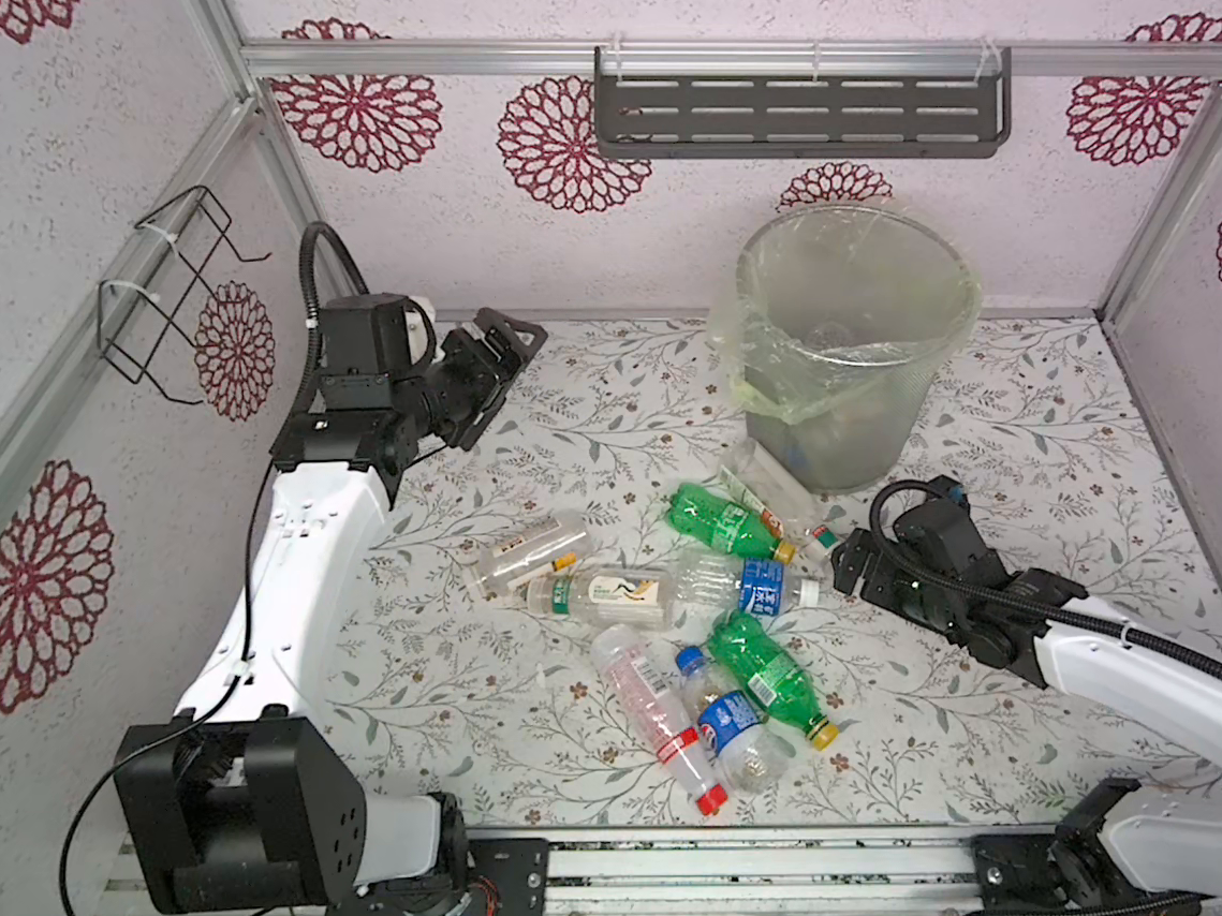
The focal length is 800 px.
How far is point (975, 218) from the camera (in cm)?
115.9
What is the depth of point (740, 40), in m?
0.94
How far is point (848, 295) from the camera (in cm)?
98.8
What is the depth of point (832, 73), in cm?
94.5
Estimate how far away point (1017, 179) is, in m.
1.11
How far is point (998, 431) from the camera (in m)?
1.10
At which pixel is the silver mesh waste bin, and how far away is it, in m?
(849, 325), 1.014 m
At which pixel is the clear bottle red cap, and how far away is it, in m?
(643, 677), 0.827 m
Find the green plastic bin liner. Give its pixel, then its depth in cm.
(824, 312), 99.1 cm
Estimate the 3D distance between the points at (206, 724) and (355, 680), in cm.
51.1
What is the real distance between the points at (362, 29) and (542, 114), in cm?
22.3
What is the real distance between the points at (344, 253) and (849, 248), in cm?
57.6
